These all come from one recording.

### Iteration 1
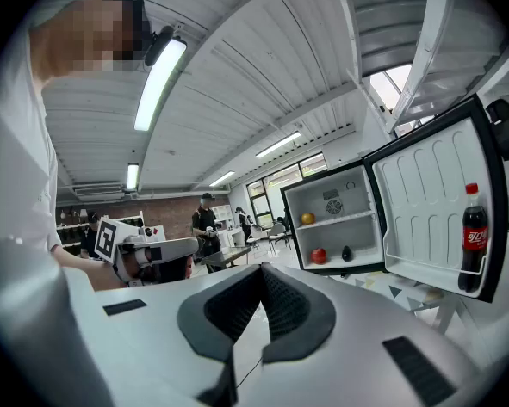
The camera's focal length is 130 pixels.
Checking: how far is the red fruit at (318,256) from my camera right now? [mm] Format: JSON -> {"result_mm": 574}
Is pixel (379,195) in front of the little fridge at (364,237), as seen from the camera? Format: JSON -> {"result": true}
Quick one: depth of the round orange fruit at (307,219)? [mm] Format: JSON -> {"result_mm": 605}

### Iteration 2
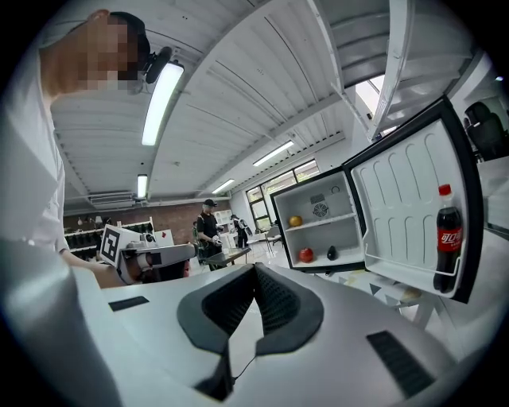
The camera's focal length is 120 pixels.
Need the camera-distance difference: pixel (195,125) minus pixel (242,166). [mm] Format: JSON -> {"result_mm": -2042}
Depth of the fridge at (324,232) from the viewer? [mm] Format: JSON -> {"result_mm": 684}
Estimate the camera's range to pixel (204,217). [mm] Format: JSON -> {"result_mm": 2278}
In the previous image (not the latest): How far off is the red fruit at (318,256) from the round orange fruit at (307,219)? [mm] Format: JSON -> {"result_mm": 189}
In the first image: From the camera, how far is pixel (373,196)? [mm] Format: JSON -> {"result_mm": 392}
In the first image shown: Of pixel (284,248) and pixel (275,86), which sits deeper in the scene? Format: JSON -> {"result": "pixel (284,248)"}
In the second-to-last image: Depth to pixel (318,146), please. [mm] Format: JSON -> {"result_mm": 3598}
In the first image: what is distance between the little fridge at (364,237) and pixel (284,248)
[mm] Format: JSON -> {"result_mm": 3027}
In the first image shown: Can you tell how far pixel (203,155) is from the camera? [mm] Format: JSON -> {"result_mm": 3047}
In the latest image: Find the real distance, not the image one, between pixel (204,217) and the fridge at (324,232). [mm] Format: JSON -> {"result_mm": 2156}
